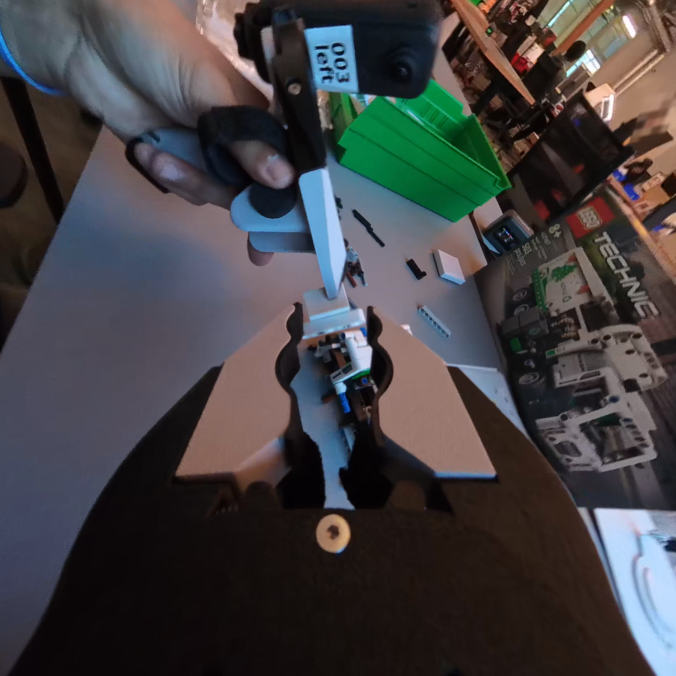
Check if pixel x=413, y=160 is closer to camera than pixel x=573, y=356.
no
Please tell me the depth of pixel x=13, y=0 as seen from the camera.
13.2 cm
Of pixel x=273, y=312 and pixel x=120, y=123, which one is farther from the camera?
pixel x=273, y=312
